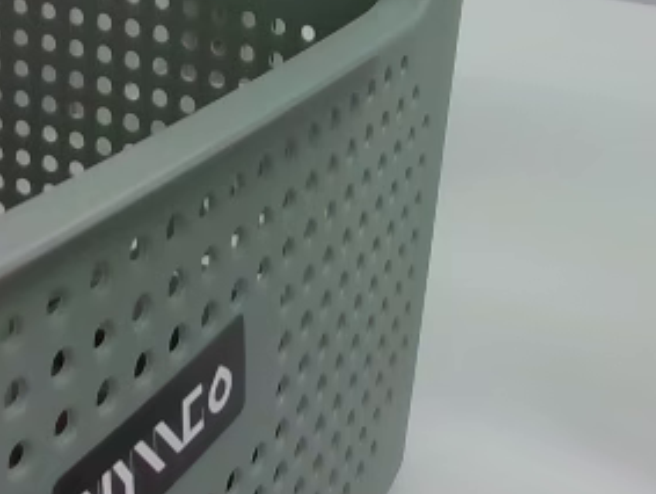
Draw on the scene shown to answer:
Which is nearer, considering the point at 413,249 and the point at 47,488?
the point at 47,488

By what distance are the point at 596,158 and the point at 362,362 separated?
13.03 inches

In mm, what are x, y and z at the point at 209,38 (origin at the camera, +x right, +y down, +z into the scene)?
(-34, -61, 411)

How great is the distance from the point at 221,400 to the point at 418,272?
0.113 m

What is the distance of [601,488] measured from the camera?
40.5 centimetres

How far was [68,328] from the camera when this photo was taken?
205 millimetres

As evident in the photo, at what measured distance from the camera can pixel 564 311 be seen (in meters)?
0.499

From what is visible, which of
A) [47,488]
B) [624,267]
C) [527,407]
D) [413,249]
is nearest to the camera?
[47,488]

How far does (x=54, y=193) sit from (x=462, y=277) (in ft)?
1.108

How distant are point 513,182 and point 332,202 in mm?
329

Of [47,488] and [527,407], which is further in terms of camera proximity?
[527,407]

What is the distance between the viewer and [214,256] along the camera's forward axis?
24.0 centimetres

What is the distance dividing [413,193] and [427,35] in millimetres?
40

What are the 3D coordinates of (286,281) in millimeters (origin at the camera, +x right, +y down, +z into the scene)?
(-8, 7, 270)

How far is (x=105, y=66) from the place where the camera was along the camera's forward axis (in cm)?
42.8

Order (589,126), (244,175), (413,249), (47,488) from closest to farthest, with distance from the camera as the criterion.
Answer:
(47,488) → (244,175) → (413,249) → (589,126)

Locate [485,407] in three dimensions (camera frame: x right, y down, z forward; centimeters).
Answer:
(4.9, 5.0, 43.9)

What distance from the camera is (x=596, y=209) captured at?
0.580 metres

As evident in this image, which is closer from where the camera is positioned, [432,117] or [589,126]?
[432,117]

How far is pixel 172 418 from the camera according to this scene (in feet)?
0.783

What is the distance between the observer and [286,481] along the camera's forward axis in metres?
0.294

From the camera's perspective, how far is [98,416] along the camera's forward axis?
0.712 ft

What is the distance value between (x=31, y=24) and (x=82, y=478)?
245 mm
